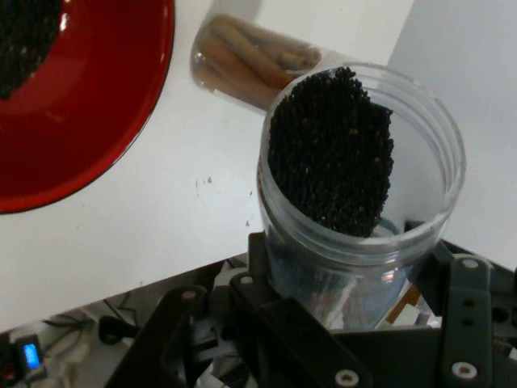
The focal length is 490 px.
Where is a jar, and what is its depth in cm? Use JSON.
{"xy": [347, 279], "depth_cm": 15.7}
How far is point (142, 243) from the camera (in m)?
0.427
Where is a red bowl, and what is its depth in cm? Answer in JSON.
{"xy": [81, 109], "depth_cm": 27.2}
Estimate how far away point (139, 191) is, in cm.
39.5
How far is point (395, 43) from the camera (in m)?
0.775
